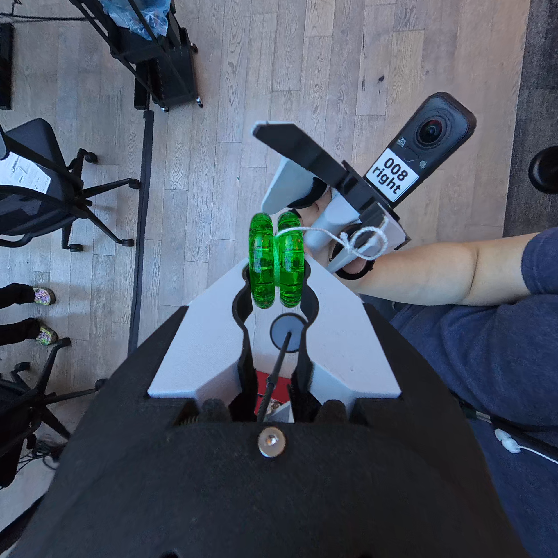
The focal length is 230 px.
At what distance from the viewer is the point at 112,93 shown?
154.1cm

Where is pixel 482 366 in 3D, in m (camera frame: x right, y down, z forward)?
(0.240, 0.104, 0.276)

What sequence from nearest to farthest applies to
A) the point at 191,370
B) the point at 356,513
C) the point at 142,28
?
1. the point at 356,513
2. the point at 191,370
3. the point at 142,28

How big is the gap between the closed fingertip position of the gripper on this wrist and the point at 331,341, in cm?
8.4

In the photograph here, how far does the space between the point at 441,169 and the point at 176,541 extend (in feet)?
5.54

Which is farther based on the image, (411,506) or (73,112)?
(73,112)

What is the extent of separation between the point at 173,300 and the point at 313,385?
5.323 feet

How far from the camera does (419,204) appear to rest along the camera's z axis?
4.329ft

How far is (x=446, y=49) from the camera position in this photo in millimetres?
1275

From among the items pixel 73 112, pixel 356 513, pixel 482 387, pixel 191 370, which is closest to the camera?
pixel 356 513

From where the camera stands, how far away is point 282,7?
138.1cm

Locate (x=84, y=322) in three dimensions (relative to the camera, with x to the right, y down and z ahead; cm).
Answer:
(-135.0, 29.9, 162.2)

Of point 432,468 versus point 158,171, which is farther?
point 158,171

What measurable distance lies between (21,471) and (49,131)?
7.676 feet

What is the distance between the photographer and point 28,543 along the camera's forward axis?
0.04 meters

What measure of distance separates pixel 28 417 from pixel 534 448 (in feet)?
6.38

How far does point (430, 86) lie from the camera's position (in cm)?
129.1

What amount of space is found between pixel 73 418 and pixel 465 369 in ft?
7.68

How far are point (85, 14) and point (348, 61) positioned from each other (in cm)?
124.3

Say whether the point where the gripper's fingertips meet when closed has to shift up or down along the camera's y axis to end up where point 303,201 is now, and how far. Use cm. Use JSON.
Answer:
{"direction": "up", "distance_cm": 4.9}

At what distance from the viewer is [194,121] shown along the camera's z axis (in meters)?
1.47

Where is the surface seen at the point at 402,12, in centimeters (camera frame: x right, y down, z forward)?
(68.5, -147.5, 129.7)

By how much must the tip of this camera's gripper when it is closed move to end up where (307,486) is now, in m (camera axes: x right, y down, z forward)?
(0.006, 0.053, -0.109)

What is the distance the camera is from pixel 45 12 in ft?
5.20

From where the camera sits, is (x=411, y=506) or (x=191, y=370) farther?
(x=191, y=370)

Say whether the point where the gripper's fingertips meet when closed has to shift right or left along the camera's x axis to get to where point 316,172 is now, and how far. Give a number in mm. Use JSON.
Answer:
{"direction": "right", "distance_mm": 26}

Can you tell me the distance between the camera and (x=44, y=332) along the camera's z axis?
1.62 meters
